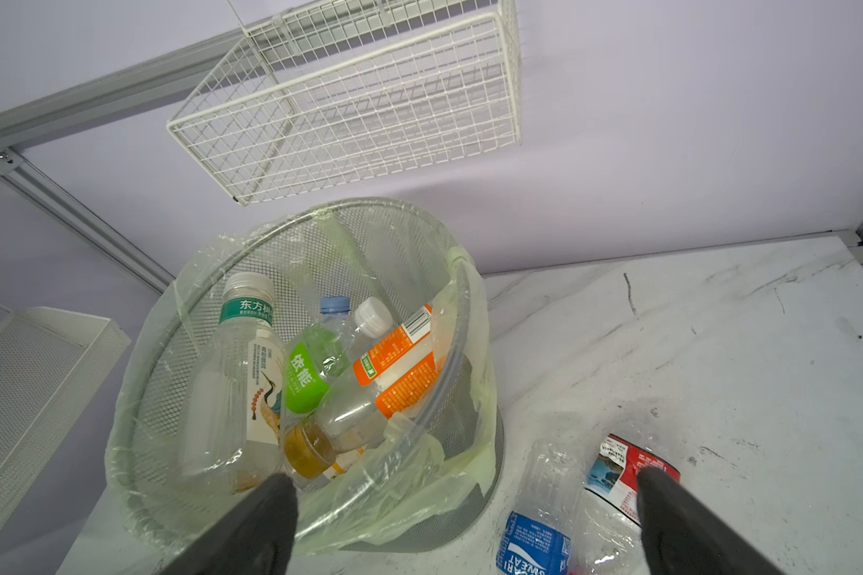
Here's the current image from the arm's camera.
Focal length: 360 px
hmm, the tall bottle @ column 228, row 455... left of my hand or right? left
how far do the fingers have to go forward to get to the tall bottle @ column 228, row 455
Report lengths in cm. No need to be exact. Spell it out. ten centimetres
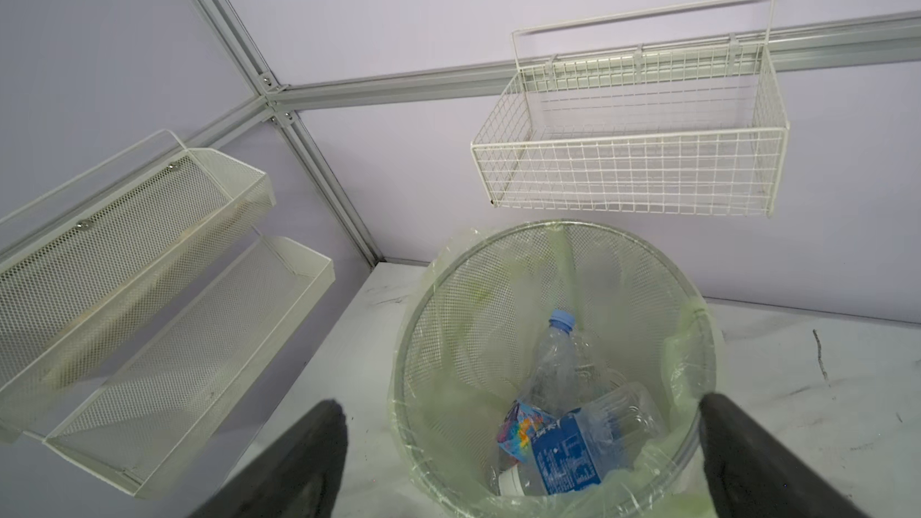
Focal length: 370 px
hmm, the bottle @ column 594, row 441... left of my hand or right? right
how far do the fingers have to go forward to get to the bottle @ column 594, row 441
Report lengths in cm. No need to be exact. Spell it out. seventeen centimetres
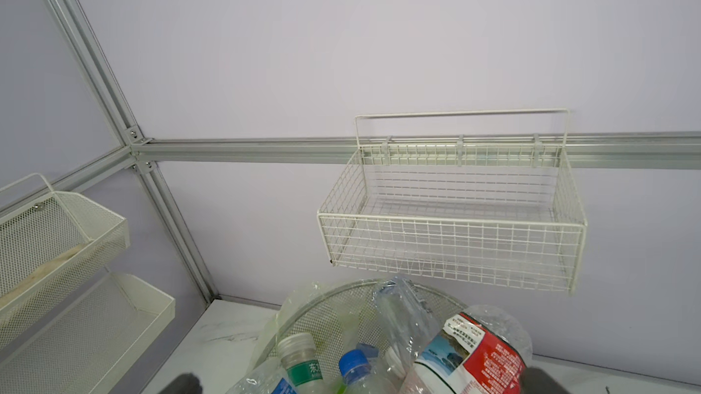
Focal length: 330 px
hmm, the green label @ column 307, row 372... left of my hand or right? left
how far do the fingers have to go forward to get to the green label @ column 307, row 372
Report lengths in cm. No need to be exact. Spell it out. seventeen centimetres
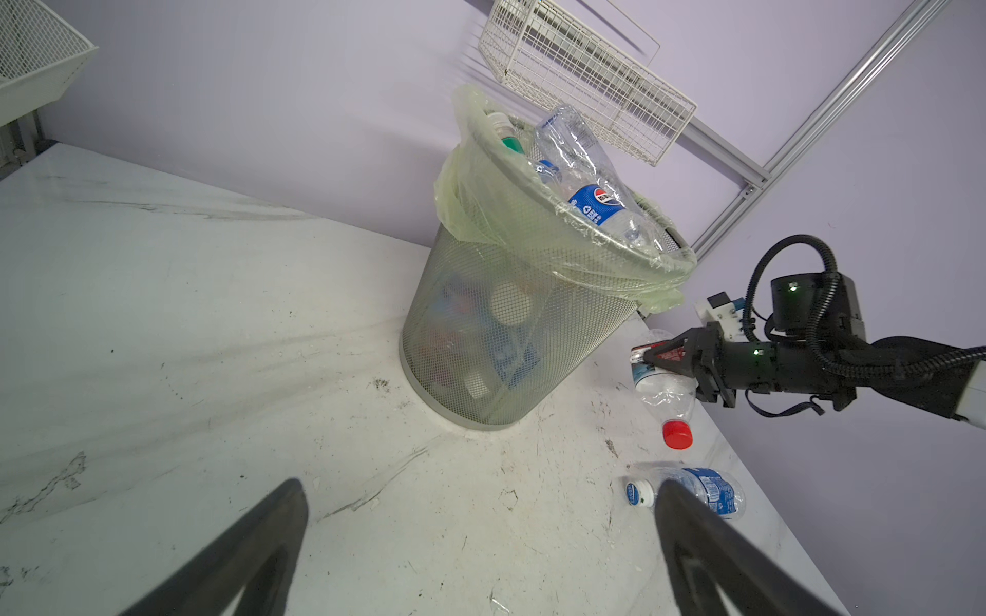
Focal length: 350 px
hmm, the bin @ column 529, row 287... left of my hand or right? right
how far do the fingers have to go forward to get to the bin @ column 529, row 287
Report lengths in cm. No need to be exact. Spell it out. twenty-two centimetres
